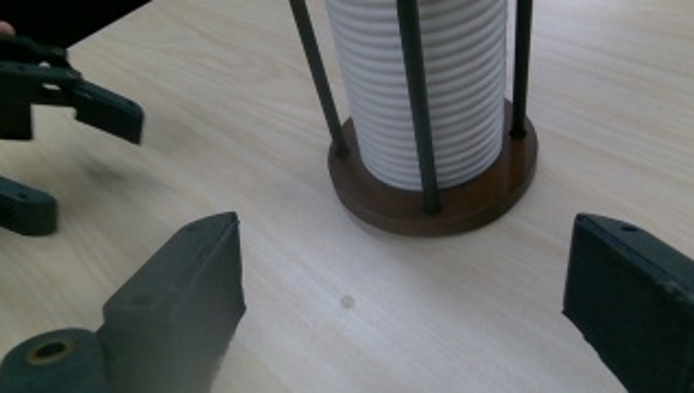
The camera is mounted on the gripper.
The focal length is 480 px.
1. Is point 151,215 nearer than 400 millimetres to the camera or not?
yes
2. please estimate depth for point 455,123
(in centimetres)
19.8 centimetres
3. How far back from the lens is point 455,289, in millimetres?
199 millimetres
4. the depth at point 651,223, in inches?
7.9 inches
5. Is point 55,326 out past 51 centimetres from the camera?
no
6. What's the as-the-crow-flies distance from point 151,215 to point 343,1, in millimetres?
169 millimetres
